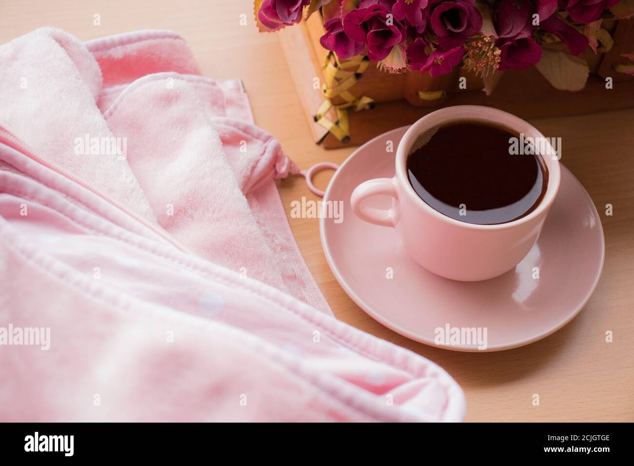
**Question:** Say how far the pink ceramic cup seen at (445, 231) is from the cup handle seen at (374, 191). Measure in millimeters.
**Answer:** 44 millimeters

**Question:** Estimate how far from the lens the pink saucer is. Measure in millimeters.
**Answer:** 463 millimeters

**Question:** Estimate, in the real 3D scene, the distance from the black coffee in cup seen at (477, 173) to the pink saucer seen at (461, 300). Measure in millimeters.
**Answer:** 68 millimeters

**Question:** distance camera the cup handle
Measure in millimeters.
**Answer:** 451 millimeters

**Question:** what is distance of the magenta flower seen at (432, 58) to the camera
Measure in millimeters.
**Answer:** 445 millimeters

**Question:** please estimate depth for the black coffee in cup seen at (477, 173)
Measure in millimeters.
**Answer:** 450 millimeters

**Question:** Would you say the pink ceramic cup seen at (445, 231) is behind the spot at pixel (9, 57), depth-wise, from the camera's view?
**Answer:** no

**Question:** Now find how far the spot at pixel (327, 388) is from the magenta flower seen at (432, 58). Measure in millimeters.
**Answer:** 183 millimeters

